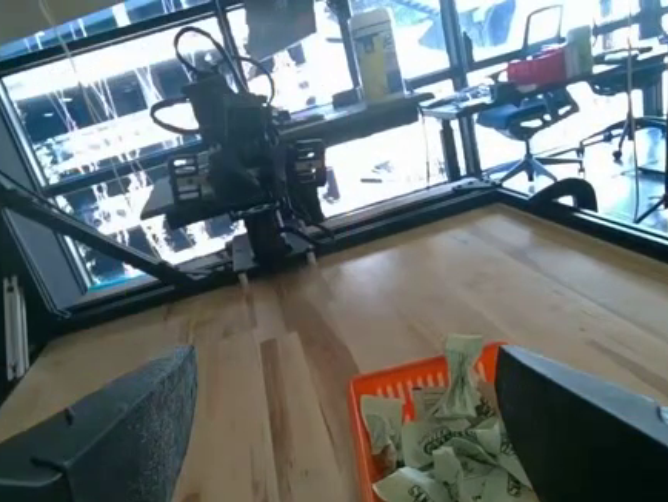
Teleop question: on the wrist feed, do I drive up or down to aim at the orange basket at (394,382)? Answer: Move the hand down.
Give me the side offset to the orange basket, measured from the fingertips. Answer: It's 51 millimeters to the right.
How far must the jaws travel forward to reach the level of the orange basket? Answer: 204 millimeters along the approach axis.
